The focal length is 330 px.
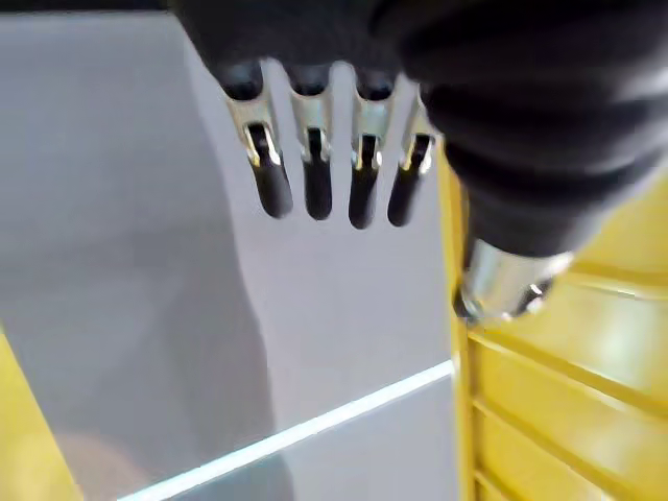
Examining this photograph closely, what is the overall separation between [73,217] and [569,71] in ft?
1.992

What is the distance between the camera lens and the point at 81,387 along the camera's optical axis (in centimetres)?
51.8

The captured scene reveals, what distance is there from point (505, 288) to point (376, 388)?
2.379 feet

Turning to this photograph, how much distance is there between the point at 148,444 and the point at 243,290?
315 mm

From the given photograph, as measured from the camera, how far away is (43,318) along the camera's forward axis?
481 mm

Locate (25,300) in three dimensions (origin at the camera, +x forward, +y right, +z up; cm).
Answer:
(46.9, -45.4, -4.4)

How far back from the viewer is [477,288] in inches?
4.37

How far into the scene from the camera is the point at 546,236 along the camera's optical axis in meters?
0.072

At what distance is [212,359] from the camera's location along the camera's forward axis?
598 millimetres

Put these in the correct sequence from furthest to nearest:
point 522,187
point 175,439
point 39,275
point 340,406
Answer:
point 340,406 > point 175,439 > point 39,275 > point 522,187

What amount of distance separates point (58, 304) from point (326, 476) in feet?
2.088

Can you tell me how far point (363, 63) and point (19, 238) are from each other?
60.0 centimetres

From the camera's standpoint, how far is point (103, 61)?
46.0 centimetres

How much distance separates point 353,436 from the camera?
767 millimetres

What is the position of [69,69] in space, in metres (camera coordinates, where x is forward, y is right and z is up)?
(0.446, -0.374, 0.275)

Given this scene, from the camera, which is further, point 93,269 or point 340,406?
point 340,406

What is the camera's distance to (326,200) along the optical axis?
16.0 cm

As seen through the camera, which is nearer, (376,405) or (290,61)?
(290,61)

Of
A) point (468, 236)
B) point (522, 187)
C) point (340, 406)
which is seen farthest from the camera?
point (340, 406)

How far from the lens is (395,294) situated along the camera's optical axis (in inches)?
29.23

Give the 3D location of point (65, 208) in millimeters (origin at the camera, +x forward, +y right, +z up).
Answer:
(473, -399, 88)

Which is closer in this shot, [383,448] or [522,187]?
[522,187]

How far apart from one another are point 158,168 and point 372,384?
613 millimetres
